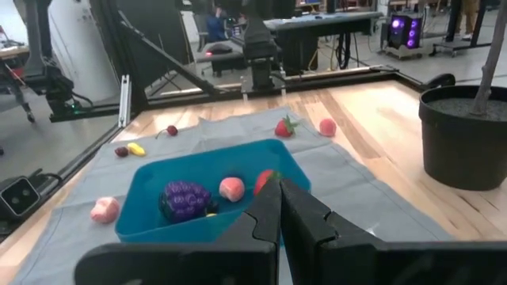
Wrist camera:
Starting at the pink ball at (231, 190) in the picture, would you move down or up to reach the strawberry at (283, 130)? Up.
Would the pink ball be too wide for fingers opened to 6 centimeters? Write 1 for yes and 0 for no. 0
Relative to the strawberry at (283, 130), how far left/right, up/down and forward/back is the blue tupperware at (242, 161), using the camera's directions? Use centimeters. Left: 7.2 centimeters; down: 4.9 centimeters; back: 13.5 centimeters.
Does the strawberry at (283, 130) have to move farther from or closer to the camera to get to the pink ball? Closer.
